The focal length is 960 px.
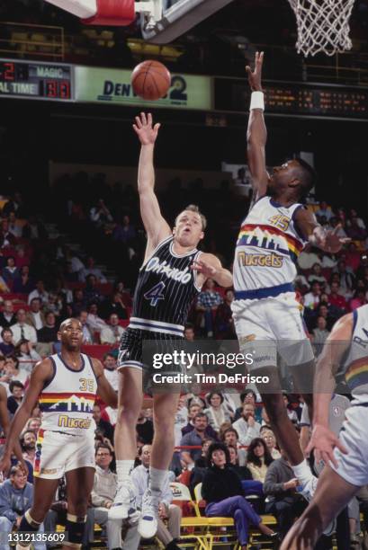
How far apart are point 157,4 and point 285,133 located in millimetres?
17668

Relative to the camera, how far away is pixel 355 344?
566 centimetres

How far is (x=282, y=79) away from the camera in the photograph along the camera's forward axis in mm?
20484

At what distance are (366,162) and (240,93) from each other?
7295 mm

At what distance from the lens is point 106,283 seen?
19125 millimetres

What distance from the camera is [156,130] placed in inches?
326

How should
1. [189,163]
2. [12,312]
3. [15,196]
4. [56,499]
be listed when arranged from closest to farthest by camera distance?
[56,499], [12,312], [15,196], [189,163]

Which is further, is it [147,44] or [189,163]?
[189,163]

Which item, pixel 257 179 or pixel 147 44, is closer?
pixel 257 179

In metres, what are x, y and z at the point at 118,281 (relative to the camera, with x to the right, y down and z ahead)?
(-1.32, 0.14, 19.33)

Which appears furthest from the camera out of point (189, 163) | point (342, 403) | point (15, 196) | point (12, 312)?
point (189, 163)

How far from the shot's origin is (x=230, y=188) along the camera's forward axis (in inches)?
987

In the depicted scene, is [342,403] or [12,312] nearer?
[342,403]

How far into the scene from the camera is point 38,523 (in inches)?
344

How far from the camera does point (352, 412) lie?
5.65 metres

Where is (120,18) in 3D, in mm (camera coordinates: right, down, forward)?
(-564, -2269, 8492)

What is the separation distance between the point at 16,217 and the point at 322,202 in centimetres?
758

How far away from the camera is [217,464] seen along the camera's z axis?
1141 centimetres

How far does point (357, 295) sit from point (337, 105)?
4306mm

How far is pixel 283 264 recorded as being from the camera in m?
7.68

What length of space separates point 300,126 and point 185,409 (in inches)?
507

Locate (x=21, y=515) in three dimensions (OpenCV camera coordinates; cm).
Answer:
(-178, 262, 1048)

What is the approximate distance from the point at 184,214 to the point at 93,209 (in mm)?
13215
